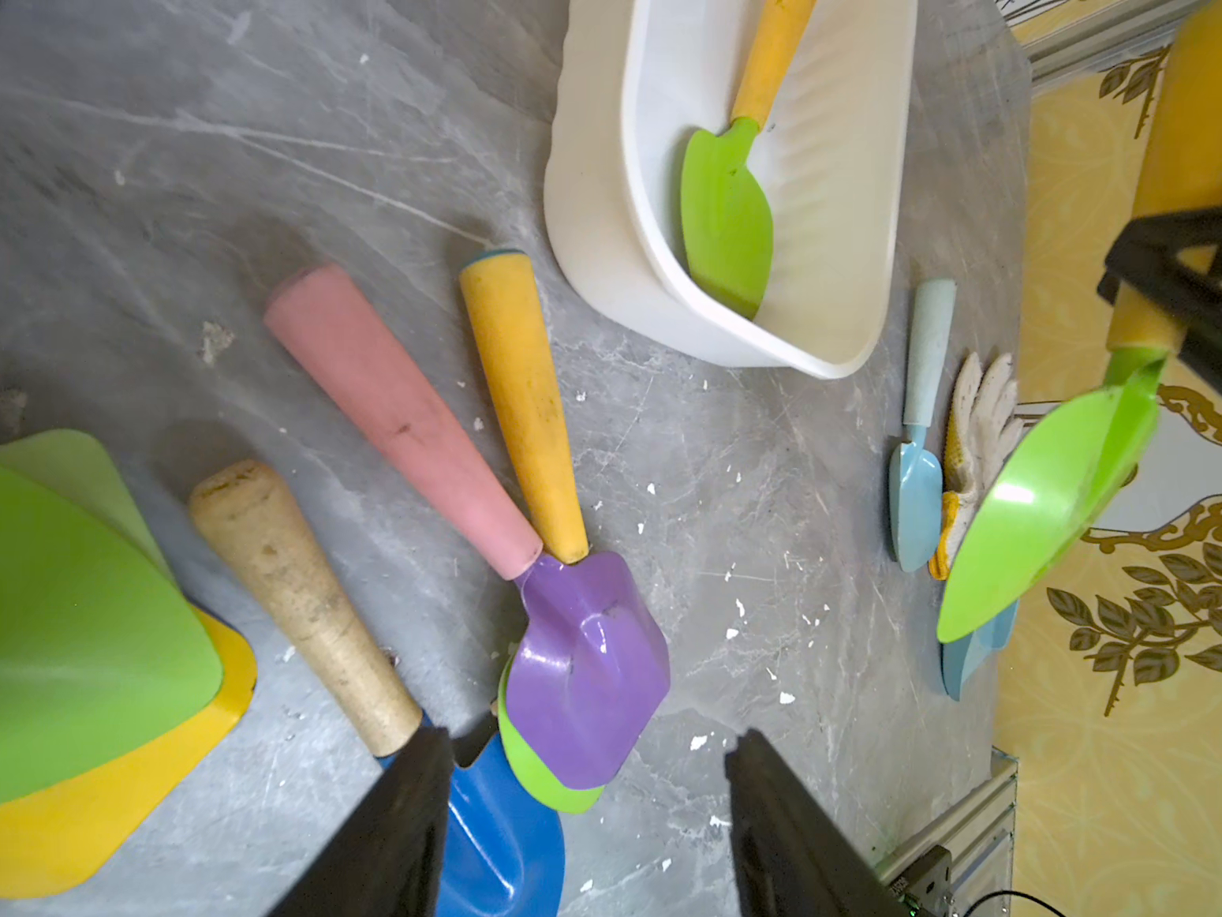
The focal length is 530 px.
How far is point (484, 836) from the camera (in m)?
0.190
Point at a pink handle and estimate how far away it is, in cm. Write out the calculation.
Pixel: (325, 323)
Edges: (379, 449), (439, 397)
Apparent size = √((439 − 379)² + (449 − 397)²) = 79 px
Real size ≈ 2.2 cm
Depth = focal length × real size / apparent size = 530 × 2.2 / 79 = 14.8 cm
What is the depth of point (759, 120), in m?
0.260
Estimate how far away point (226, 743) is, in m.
0.150
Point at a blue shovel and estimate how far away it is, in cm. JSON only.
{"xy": [914, 465], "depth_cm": 39.2}
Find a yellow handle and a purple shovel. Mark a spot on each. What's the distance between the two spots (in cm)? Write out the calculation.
Yellow handle: at (498, 284), depth ≈ 17.1 cm
Purple shovel: at (593, 656), depth ≈ 18.7 cm
Offset in the image plane ≈ 12.2 cm
Depth offset = 18.7 − 17.1 = 1.6 cm
Total distance = √(offset in the image plane² + depth offset²) = √(12.2² + 1.6²) = 12.3 cm
